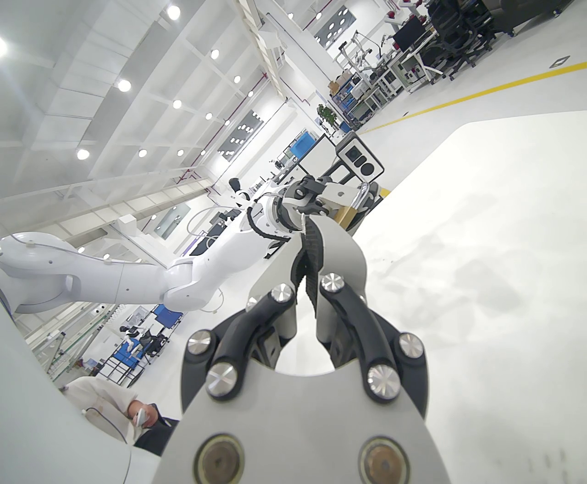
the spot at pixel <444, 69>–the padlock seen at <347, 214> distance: 5.02 meters
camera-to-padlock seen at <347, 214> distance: 0.24 meters
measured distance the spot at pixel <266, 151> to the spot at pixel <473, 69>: 4.78 meters
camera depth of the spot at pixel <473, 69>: 2.80 meters
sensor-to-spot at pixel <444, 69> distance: 3.56 meters
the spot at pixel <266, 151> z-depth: 6.27 meters
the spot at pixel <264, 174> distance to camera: 6.32 meters
